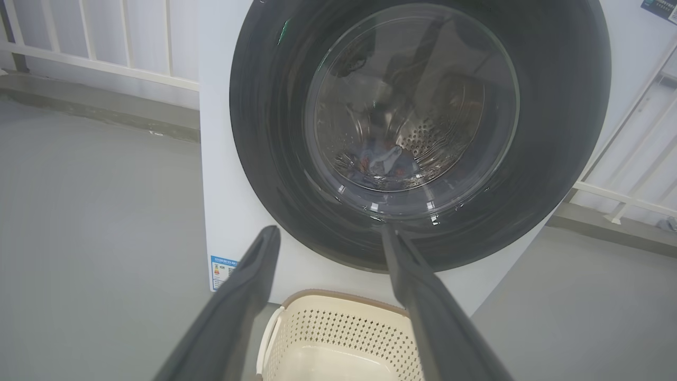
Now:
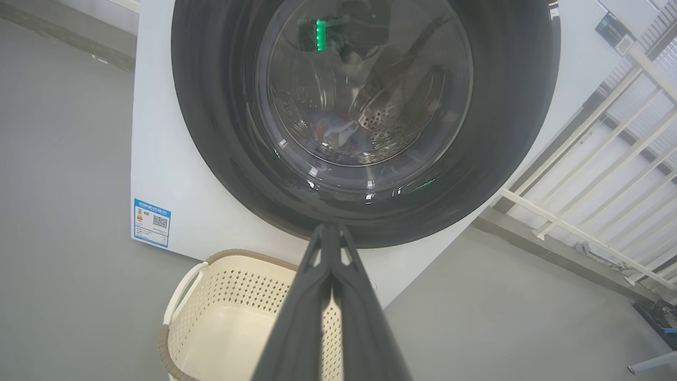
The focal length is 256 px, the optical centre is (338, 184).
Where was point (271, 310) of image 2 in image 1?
[345, 344]
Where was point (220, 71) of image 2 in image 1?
[273, 130]
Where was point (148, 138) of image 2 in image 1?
[216, 199]
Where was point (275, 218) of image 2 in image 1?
[341, 254]
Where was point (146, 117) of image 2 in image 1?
[212, 181]
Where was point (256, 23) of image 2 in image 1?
[298, 81]
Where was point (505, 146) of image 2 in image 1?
[568, 144]
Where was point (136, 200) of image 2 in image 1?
[213, 257]
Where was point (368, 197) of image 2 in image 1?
[432, 219]
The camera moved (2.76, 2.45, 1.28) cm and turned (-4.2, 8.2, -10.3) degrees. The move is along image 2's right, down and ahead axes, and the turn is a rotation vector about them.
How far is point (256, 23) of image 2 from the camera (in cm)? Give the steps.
Match in image 1: (298, 81)
Lens distortion: small
Corrected for the turn = (298, 81) rotated by (4.2, -8.2, 10.3) degrees = (280, 46)
Shift in x = 280 - 256 = 24 px
Pixels from centre = 280 - 338 = -58 px
Depth = (focal length * move right - pixels from centre * move ahead) / shift = (256 * 2.76 - (-58) * 1.28) / 24 = (706.56 - (-74.24)) / 24 = 780.8 / 24 = 32.5 cm
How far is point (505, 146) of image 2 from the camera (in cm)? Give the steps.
Match in image 1: (568, 144)
Lens distortion: too large to triangulate
Depth by eye ≈ 34.4 cm
